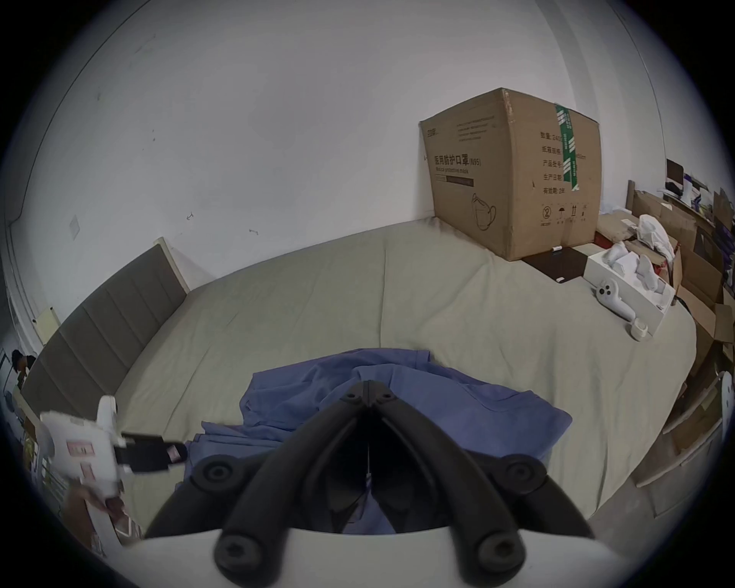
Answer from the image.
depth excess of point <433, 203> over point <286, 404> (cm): 71.7
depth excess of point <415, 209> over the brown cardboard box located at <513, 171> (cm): 62.2
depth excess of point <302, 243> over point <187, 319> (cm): 34.9
